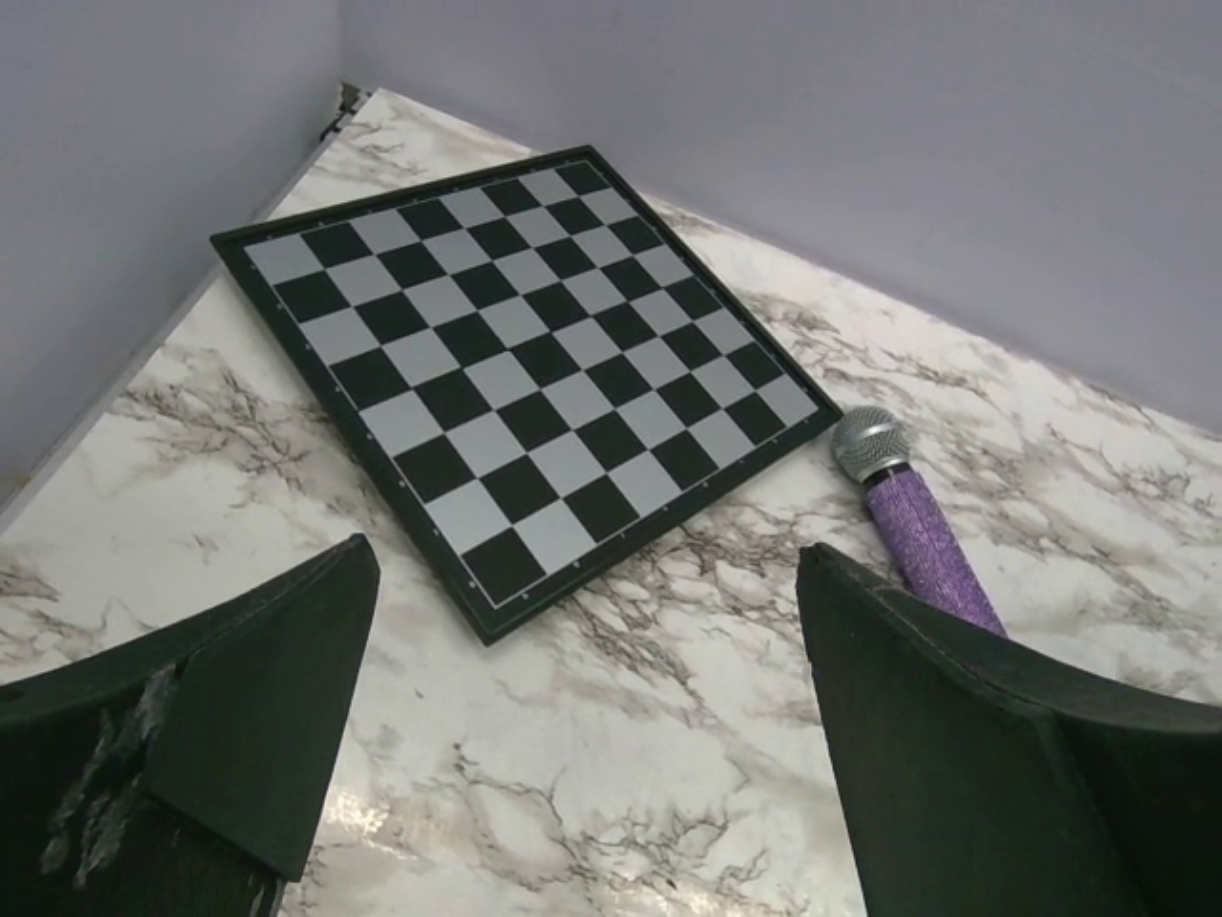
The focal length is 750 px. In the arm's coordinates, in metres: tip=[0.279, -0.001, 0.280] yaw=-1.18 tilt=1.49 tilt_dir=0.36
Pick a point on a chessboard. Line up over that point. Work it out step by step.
Chessboard: at (548, 386)
Where the gripper would land: (444, 810)
Gap right in the picture ≈ 0.033 m
Gap up in the picture ≈ 0.250 m
Picture right, in the arm's axes = (cos(yaw), sin(yaw)) = (cos(-1.18), sin(-1.18)) = (0.381, -0.925)
Picture up, in the arm's axes = (-sin(yaw), cos(yaw)) = (0.925, 0.381)
Move = gap right · picture right + gap up · picture up = 0.033 · (0.381, -0.925) + 0.250 · (0.925, 0.381) = (0.244, 0.065) m
Goal = tip + move = (0.279, -0.001) + (0.244, 0.065) = (0.523, 0.064) m
Distance to move = √(0.244² + 0.065²) = 0.253 m
Lined up already (within 0.02 m)? 0.253 ≥ 0.02, so no
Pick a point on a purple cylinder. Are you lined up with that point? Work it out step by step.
Purple cylinder: at (919, 535)
Where the gripper would land: (444, 810)
Gap right in the picture ≈ 0.283 m
Gap up in the picture ≈ 0.173 m
Picture right, in the arm's axes = (cos(yaw), sin(yaw)) = (cos(-1.18), sin(-1.18)) = (0.381, -0.925)
Picture up, in the arm's axes = (-sin(yaw), cos(yaw)) = (0.925, 0.381)
Move = gap right · picture right + gap up · picture up = 0.283 · (0.381, -0.925) + 0.173 · (0.925, 0.381) = (0.268, -0.196) m
Goal = tip + move = (0.279, -0.001) + (0.268, -0.196) = (0.547, -0.197) m
Distance to move = √(0.268² + (-0.196)²) = 0.332 m
Lined up (within 0.02 m)? 0.332 ≥ 0.02, so no
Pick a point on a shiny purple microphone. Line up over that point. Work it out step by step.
Shiny purple microphone: at (867, 440)
Where the gripper would land: (444, 810)
Gap right in the picture ≈ 0.253 m
Gap up in the picture ≈ 0.240 m
Picture right, in the arm's axes = (cos(yaw), sin(yaw)) = (cos(-1.18), sin(-1.18)) = (0.381, -0.925)
Picture up, in the arm's axes = (-sin(yaw), cos(yaw)) = (0.925, 0.381)
Move = gap right · picture right + gap up · picture up = 0.253 · (0.381, -0.925) + 0.240 · (0.925, 0.381) = (0.318, -0.143) m
Goal = tip + move = (0.279, -0.001) + (0.318, -0.143) = (0.597, -0.144) m
Distance to move = √(0.318² + (-0.143)²) = 0.349 m
Lined up already (within 0.02 m)? 0.349 ≥ 0.02, so no
